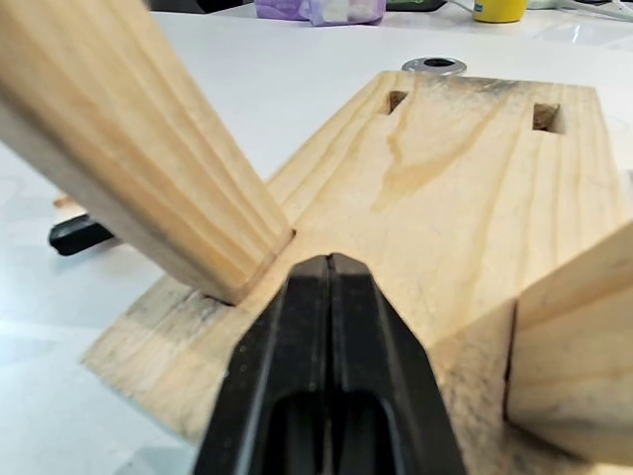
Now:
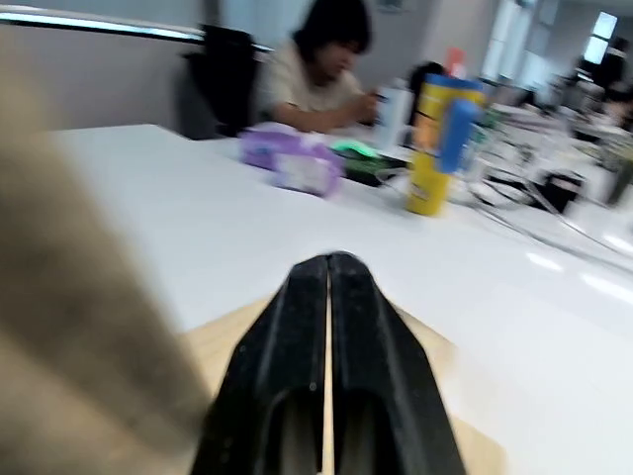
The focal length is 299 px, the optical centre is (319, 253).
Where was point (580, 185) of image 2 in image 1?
out of view
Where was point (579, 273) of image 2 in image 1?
out of view
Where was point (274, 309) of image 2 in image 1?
on the gripper
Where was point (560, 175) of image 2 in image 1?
out of view
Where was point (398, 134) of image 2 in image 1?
out of view
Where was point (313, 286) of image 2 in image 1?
on the gripper
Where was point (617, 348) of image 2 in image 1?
out of view
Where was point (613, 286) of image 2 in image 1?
out of view
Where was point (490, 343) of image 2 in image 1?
out of view
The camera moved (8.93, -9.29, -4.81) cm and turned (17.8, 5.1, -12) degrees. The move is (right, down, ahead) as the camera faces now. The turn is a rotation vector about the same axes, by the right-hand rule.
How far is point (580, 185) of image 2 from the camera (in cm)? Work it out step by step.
In image 1: out of view, so can't triangulate
Estimated depth ≈ 56.1 cm
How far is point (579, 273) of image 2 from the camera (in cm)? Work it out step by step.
In image 1: out of view, so can't triangulate
Estimated depth ≈ 40.9 cm
